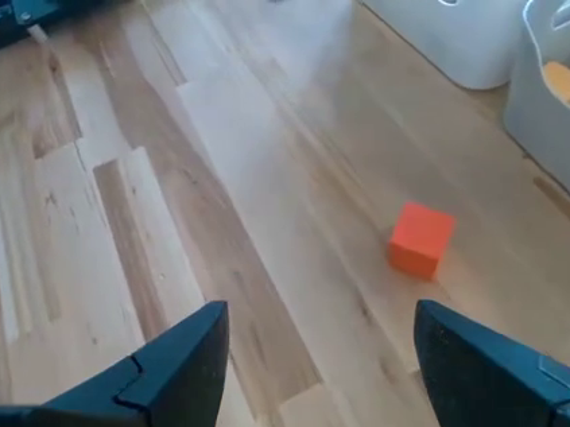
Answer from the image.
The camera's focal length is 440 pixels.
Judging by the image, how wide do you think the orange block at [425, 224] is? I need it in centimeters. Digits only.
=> 2.9
